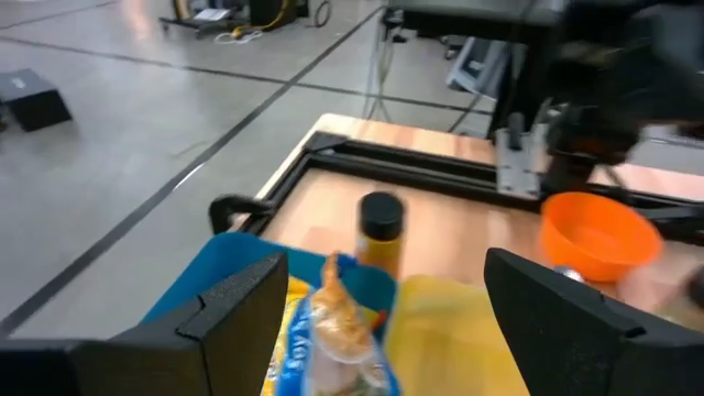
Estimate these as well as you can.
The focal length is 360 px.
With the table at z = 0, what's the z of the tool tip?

Approx. 251 millimetres

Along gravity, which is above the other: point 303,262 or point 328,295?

Point 328,295

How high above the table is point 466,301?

Approx. 16 millimetres

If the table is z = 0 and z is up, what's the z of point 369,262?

Approx. 69 millimetres

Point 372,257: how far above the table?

Approx. 75 millimetres

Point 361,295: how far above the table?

Approx. 48 millimetres

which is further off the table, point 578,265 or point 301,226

Point 578,265

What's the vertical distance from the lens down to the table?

Approx. 342 millimetres

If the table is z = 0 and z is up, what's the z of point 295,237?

Approx. 0 millimetres

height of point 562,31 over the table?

Approx. 263 millimetres

